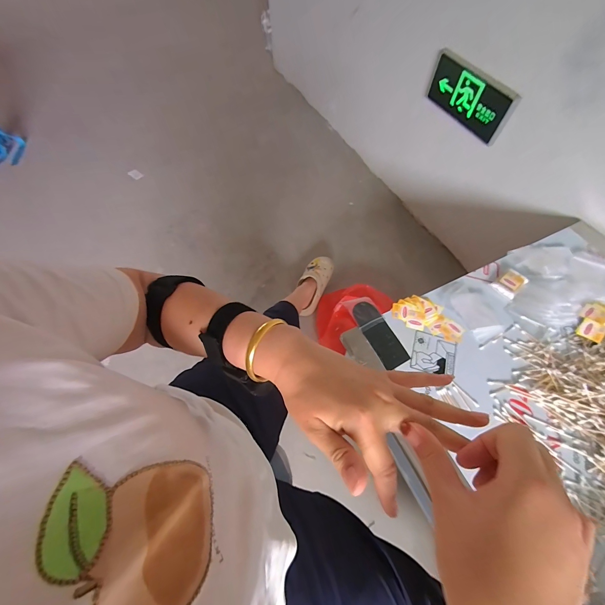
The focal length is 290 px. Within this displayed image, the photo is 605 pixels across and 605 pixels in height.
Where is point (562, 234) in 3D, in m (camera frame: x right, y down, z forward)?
(0.735, -0.192, 0.823)

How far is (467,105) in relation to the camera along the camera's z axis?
104.8cm

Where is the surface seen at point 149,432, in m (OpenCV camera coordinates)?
(-0.107, 0.091, 0.204)

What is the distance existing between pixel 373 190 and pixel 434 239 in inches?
16.48

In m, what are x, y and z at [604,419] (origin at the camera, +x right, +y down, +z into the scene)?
(0.573, 0.221, 0.553)

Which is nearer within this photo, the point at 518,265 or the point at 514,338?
the point at 514,338

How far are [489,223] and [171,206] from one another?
5.355 ft

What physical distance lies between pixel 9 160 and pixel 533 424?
2.801 metres

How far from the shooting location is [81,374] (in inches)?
7.32

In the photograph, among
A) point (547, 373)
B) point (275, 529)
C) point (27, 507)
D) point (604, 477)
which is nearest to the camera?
point (27, 507)

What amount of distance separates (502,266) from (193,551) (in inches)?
34.86

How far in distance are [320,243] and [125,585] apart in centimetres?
128.2

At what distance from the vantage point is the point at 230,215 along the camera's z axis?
1602 mm

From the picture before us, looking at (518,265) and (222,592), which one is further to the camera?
(518,265)

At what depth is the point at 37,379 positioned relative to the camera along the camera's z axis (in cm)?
16.8

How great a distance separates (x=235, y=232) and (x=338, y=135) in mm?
904

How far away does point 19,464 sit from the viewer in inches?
6.02

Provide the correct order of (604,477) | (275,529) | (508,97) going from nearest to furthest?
(275,529) < (604,477) < (508,97)

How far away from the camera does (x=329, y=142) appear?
6.043ft

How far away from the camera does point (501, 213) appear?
46.51 inches

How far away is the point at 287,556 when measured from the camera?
0.373 m

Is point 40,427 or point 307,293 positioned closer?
point 40,427

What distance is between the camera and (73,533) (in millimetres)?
159
